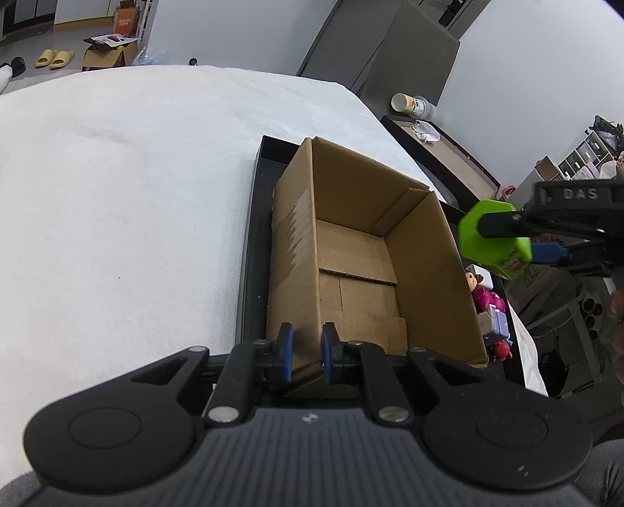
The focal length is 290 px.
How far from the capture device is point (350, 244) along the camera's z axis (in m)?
0.30

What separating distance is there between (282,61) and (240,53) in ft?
0.87

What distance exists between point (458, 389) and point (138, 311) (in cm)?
21.5

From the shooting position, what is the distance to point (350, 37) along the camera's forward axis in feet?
3.72

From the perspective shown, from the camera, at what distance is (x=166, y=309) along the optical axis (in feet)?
0.68

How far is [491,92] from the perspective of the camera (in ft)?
2.43

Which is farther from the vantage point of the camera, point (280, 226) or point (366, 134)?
point (366, 134)

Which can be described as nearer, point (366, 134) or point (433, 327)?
point (433, 327)

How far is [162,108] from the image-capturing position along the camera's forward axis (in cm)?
33.8

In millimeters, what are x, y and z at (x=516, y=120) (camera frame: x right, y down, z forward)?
(700, -468, 704)

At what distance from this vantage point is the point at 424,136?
29.78 inches

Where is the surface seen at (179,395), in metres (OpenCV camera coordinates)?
(-0.033, 0.035, 0.064)

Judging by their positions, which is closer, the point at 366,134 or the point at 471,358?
the point at 471,358

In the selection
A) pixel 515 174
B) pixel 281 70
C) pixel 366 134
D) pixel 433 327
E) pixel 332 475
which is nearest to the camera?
pixel 332 475

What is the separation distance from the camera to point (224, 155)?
33.3 cm

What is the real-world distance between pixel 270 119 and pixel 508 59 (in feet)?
3.00

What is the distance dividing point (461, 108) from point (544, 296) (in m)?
0.71

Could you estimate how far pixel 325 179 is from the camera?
0.881ft

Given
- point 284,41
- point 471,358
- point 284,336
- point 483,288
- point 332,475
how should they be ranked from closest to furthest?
point 332,475
point 284,336
point 471,358
point 483,288
point 284,41

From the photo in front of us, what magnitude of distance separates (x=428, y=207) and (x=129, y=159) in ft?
1.08

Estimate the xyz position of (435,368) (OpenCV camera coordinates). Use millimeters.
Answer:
(38, 33, 77)

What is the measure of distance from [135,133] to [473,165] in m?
0.99

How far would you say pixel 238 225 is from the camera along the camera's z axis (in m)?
0.28
